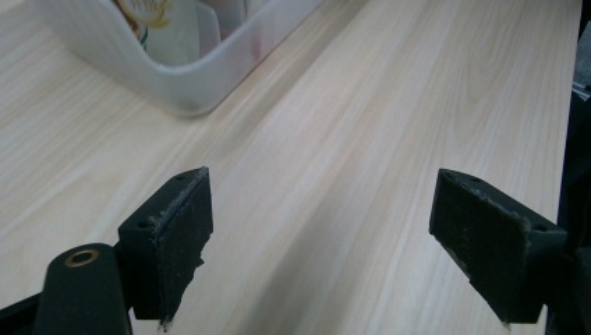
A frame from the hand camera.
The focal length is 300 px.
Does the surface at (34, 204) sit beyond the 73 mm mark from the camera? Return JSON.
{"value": true}

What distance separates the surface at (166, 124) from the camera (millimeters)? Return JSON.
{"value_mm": 191}

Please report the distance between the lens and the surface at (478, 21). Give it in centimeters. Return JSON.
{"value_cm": 26.7}

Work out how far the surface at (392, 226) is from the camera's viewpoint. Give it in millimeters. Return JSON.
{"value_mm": 172}

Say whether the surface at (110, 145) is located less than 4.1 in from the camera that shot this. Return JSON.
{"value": false}

